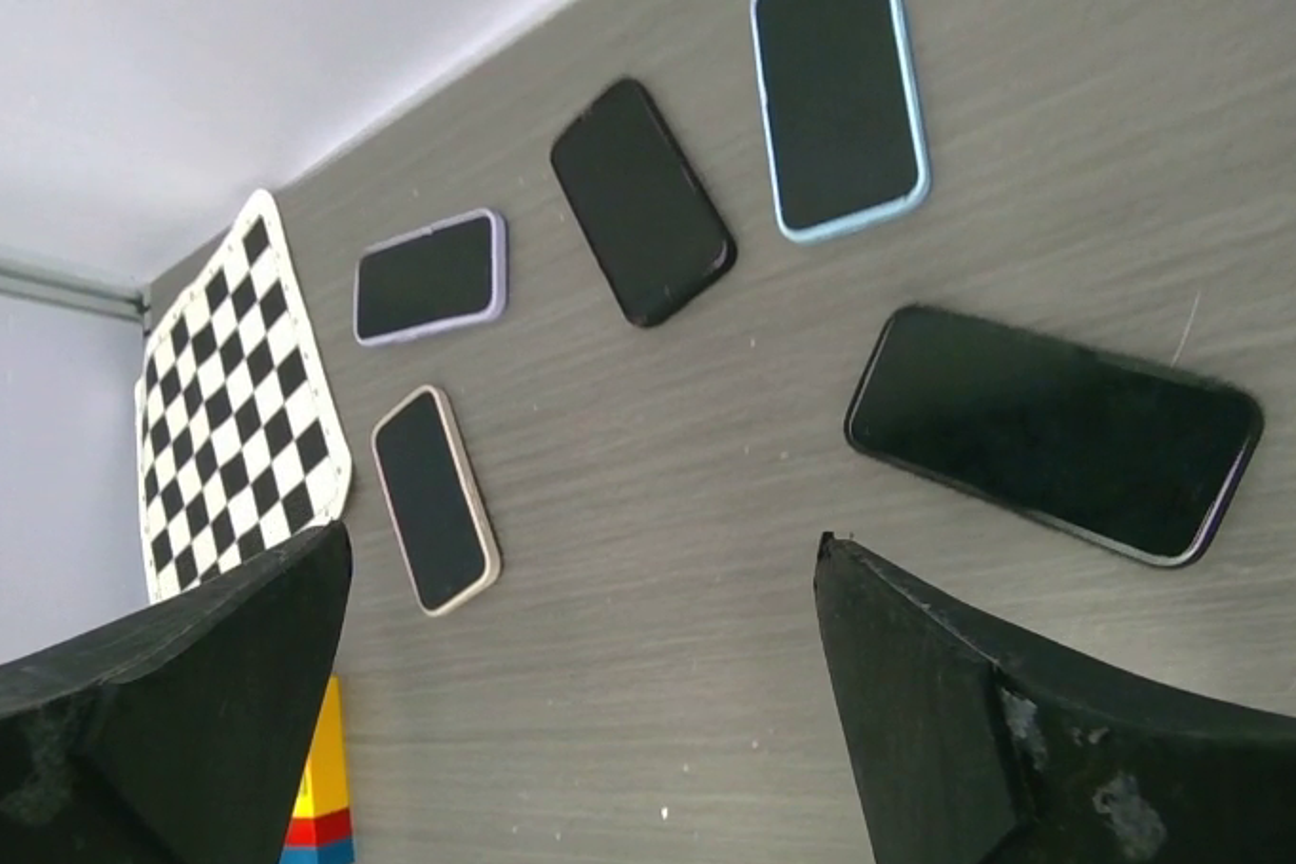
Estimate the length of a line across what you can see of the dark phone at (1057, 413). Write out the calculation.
Physical size ~ 7.3 cm
Endpoints: (1020, 512), (1082, 349)
Size in the image = sqrt((1082 - 1020)**2 + (512 - 349)**2) = 174 px
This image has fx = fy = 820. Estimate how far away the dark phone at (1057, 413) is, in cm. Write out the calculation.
Depth = focal length * physical size / size in the image = 820 * 7.3 / 174 = 34.4 cm
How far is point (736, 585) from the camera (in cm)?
43.9
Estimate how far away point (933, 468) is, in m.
0.374
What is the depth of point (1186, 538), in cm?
31.3
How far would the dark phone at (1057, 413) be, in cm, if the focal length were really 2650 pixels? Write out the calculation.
Depth = focal length * physical size / size in the image = 2650 * 7.3 / 174 = 111.2 cm
